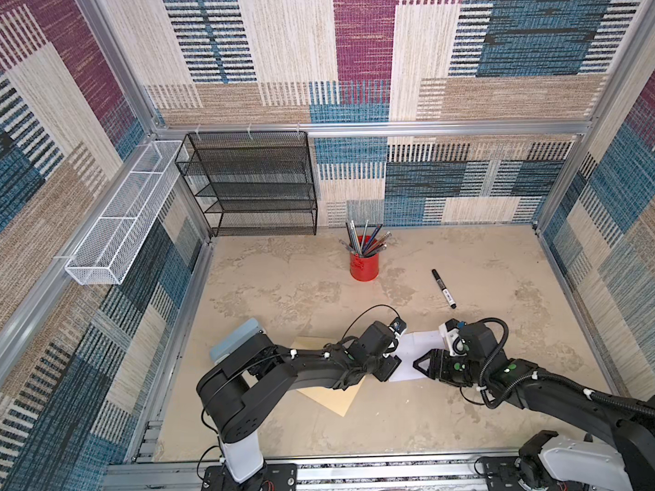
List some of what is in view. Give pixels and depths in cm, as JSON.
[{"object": "black wire shelf rack", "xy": [243, 183], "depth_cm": 110.5}, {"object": "red pen cup", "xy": [363, 267], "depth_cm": 103.6}]
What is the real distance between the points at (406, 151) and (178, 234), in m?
0.752
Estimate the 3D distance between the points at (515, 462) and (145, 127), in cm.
121.8
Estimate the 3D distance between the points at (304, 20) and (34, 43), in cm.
49.4
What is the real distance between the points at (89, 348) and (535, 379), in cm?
87.8
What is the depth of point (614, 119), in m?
0.898
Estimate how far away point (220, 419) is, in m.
0.465
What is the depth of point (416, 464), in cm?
78.5
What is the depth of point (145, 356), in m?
0.912
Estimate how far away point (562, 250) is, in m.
1.148
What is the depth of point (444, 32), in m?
0.787
